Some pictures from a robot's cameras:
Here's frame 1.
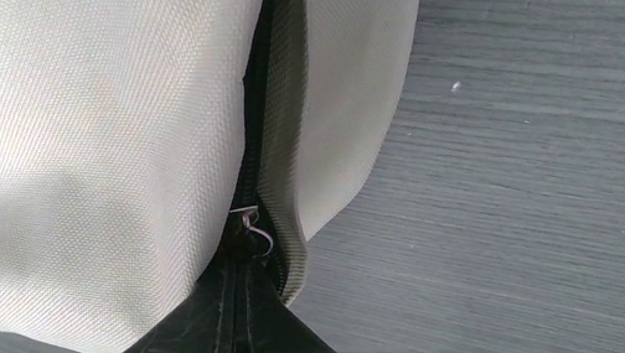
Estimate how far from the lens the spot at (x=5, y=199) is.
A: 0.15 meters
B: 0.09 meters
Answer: A
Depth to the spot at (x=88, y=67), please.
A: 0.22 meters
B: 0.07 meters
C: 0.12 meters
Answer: C
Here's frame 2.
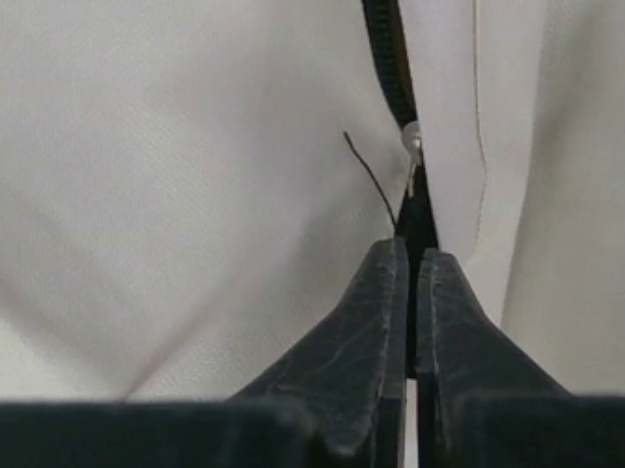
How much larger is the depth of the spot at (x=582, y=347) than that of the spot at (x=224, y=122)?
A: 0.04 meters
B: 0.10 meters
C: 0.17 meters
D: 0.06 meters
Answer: A
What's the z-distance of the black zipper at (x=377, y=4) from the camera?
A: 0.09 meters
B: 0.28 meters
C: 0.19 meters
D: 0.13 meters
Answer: C
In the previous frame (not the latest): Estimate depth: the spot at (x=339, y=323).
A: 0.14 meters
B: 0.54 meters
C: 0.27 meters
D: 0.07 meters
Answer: C
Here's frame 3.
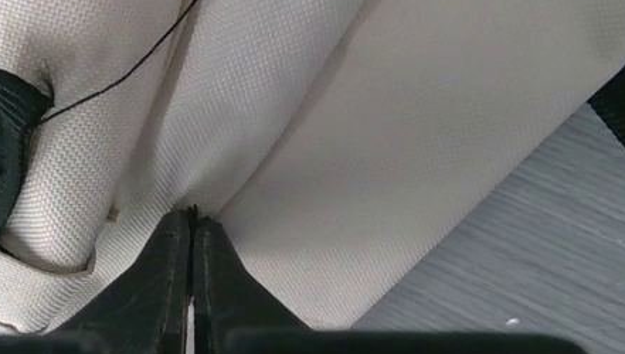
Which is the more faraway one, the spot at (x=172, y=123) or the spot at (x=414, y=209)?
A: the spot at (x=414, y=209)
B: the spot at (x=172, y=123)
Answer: A
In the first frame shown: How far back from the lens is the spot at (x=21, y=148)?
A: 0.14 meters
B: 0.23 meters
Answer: A
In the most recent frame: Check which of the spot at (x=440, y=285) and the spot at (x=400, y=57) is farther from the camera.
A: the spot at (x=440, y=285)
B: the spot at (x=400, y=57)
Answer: A
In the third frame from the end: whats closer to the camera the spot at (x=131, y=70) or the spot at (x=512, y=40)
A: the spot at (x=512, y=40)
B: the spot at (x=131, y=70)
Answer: B
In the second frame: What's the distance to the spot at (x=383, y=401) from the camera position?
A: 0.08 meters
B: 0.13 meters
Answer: A
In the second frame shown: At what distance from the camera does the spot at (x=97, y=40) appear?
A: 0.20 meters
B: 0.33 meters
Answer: A
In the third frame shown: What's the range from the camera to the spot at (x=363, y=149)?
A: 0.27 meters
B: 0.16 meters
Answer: B
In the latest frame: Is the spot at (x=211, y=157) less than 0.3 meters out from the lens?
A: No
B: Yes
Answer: B
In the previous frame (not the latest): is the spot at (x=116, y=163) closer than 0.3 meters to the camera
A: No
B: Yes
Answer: B
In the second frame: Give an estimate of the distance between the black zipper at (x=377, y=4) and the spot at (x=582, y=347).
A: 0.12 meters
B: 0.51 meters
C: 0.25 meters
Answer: A
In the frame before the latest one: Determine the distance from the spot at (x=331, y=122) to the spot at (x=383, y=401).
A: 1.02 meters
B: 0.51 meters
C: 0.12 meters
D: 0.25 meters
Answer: C
